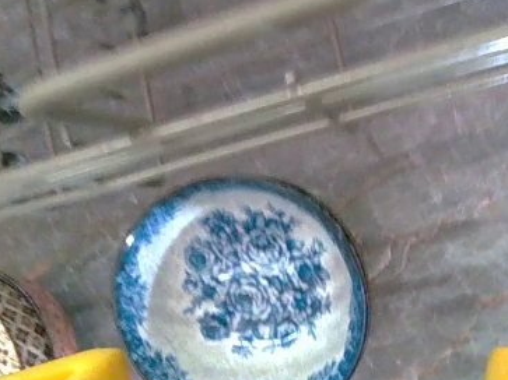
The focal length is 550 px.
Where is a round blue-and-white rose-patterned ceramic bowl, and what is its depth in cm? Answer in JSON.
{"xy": [241, 298], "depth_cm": 28.5}
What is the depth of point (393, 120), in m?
0.301
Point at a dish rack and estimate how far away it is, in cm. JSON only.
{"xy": [73, 39], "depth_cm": 35.6}
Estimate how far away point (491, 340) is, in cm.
28.0
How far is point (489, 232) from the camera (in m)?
0.285
